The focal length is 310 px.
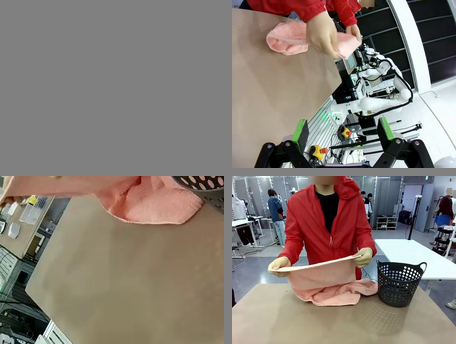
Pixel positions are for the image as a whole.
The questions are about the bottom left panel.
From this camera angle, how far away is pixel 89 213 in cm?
106.5

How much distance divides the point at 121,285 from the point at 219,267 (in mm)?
264

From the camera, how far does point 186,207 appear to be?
666mm

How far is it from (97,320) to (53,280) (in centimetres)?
35.7

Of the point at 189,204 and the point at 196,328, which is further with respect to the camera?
the point at 189,204

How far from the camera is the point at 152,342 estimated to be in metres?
0.562

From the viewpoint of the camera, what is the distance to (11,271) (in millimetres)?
1851

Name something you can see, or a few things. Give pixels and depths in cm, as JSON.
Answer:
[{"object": "towel", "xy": [134, 188], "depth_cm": 86.7}]

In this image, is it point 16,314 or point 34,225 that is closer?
point 34,225

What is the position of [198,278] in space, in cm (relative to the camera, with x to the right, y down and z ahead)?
(15.8, 3.1, 55.1)

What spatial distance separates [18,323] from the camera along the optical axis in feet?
7.051

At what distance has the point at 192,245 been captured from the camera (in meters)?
0.601

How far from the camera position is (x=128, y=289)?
699 mm

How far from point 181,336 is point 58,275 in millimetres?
593

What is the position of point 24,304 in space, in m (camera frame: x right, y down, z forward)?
(-0.573, 0.286, 1.977)

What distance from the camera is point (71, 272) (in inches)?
38.07

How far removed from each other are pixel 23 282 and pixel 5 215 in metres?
0.875

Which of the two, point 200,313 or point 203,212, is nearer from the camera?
point 200,313
